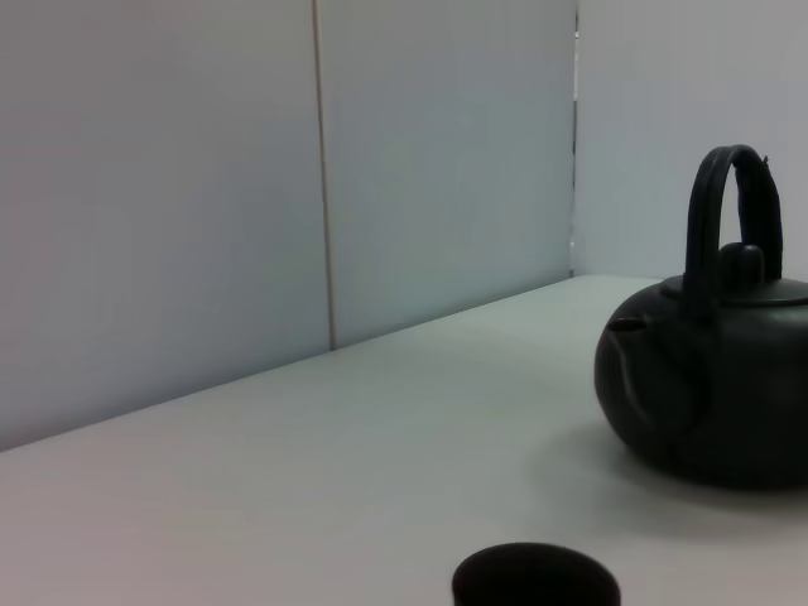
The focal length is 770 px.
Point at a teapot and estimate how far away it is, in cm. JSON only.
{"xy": [707, 390], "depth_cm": 33.2}
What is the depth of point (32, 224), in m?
0.448
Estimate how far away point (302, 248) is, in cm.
60.1
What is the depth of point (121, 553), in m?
0.329
